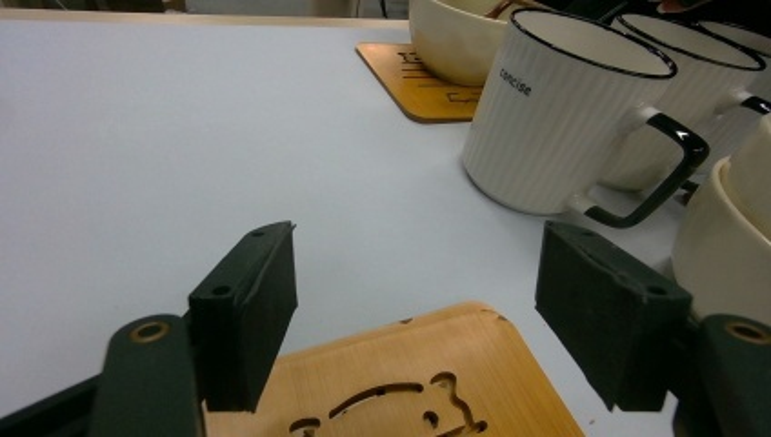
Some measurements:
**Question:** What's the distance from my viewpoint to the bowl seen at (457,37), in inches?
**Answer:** 12.2 in

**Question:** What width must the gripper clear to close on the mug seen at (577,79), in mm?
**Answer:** 110 mm

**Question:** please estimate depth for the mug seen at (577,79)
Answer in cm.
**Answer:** 18.5 cm

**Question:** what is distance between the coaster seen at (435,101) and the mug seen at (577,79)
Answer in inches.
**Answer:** 6.0 in

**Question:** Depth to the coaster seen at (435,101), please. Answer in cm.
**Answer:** 32.6 cm

